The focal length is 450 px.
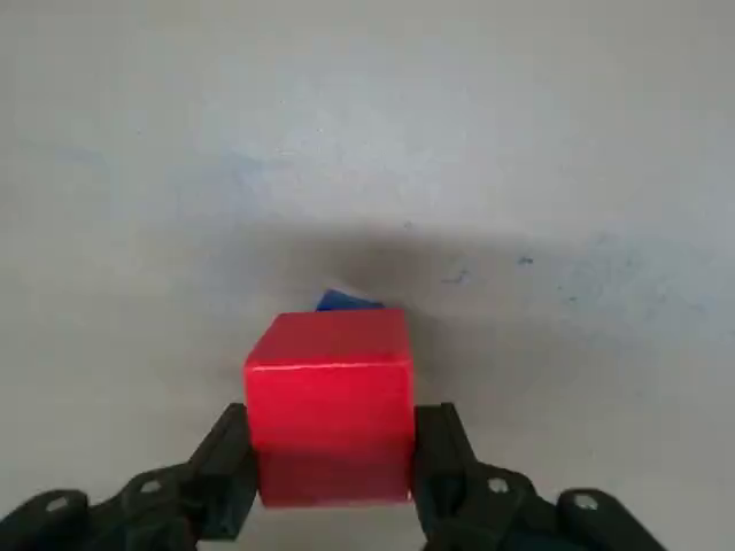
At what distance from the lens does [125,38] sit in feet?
0.69

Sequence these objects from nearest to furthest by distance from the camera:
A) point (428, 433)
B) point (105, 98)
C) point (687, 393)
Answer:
1. point (428, 433)
2. point (105, 98)
3. point (687, 393)

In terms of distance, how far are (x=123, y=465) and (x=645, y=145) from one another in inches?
12.78

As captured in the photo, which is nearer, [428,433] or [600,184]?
[428,433]

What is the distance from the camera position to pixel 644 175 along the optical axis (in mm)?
218

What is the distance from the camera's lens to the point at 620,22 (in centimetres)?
20.6

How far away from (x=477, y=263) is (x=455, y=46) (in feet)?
0.34

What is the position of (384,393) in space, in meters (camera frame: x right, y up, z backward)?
(0.003, -0.029, -0.115)

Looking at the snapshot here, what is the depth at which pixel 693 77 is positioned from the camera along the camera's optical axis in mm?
210

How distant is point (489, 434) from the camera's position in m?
0.24

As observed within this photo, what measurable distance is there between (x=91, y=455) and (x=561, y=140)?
302 mm

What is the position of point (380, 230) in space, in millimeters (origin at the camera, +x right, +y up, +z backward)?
(5, 25, -224)

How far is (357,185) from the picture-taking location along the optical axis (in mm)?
221

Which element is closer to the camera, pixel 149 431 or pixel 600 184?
pixel 600 184

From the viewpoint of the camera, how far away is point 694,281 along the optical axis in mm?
226

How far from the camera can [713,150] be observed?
21.5 cm

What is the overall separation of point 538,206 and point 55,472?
0.989ft

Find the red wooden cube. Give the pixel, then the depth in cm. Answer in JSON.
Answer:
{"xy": [331, 403], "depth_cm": 11.6}
